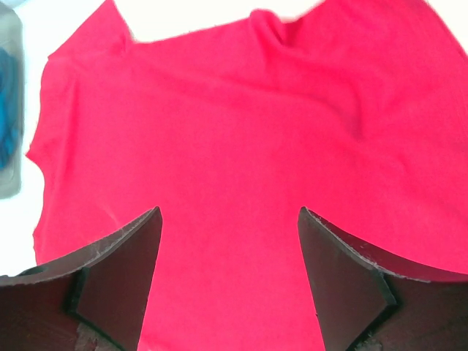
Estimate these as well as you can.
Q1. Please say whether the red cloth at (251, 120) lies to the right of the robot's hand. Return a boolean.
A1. true

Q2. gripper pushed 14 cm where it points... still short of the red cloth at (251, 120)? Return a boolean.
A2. true

